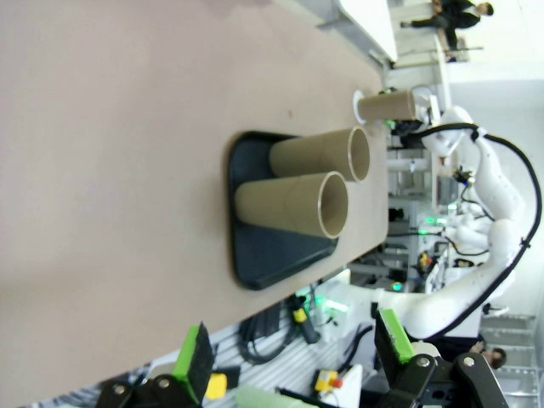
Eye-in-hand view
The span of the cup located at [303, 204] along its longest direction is 16.5 centimetres.
